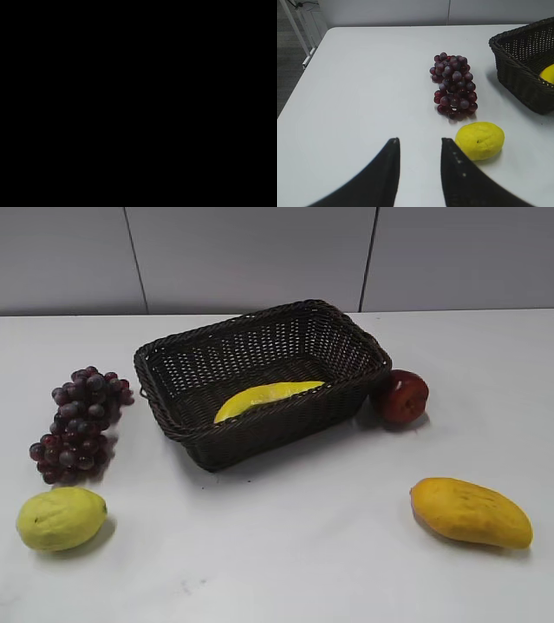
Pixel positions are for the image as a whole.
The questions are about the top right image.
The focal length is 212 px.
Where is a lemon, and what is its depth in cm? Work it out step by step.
Pixel: (480, 139)
Opposite edges: (480, 121), (480, 160)
Apparent size = 160 - 121 = 39 px
Actual size ≈ 6.0 cm
Distance from the camera = focal length × actual size / apparent size = 212 × 6.0 / 39 = 32.6 cm
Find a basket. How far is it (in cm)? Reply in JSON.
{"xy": [519, 64], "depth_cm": 37.5}
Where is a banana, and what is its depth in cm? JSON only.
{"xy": [548, 73], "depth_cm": 41.1}
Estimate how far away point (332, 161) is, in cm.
36.8
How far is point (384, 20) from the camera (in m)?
0.672
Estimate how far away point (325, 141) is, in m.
0.397
